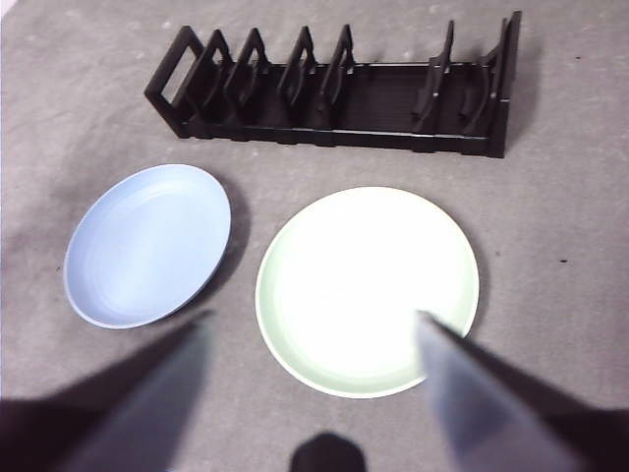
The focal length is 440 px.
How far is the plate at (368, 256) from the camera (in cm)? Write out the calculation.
Physical size ≈ 19.8 cm
Opposite edges: (289, 371), (440, 209)
Size in the image = √((440 − 289)² + (371 − 209)²) = 221 px
Depth = focal length × physical size / size in the image = 440 × 19.8 / 221 = 39.4 cm
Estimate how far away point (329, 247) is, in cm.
44.9
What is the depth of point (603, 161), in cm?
41.5
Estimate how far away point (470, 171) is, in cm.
44.8
